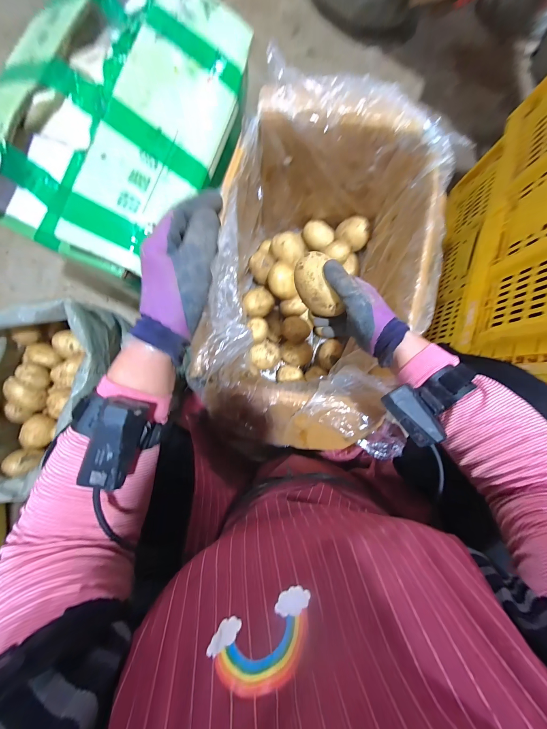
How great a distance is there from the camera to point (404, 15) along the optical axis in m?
0.796

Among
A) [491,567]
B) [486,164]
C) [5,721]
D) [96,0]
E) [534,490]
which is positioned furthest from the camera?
[486,164]

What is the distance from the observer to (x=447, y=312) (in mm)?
638

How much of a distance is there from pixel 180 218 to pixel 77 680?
33.0 centimetres

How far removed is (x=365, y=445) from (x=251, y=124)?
0.545 meters

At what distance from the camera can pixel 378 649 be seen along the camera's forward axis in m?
0.150

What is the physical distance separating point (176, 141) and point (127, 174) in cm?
9.3

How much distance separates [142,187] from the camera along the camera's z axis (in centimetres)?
37.0

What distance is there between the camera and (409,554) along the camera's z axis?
197mm

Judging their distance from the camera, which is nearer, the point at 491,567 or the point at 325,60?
the point at 491,567

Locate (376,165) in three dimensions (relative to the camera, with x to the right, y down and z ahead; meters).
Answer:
(0.196, -0.380, 0.486)

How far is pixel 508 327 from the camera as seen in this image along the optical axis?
0.442 meters

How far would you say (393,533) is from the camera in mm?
217

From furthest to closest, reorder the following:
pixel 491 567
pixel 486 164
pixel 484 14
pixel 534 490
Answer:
pixel 484 14, pixel 486 164, pixel 534 490, pixel 491 567

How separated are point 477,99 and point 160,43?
3.463 feet

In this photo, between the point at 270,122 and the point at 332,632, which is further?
the point at 270,122

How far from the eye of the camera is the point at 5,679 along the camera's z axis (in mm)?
135

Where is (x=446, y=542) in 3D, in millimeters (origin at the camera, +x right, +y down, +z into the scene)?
(145, 150, 214)

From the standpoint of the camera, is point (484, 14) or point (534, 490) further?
point (484, 14)

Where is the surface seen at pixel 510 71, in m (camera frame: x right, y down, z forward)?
(0.769, -0.951, 0.827)

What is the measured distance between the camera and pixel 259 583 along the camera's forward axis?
182mm

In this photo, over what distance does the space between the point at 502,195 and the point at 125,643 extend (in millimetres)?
873

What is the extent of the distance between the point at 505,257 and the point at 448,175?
7.64 inches
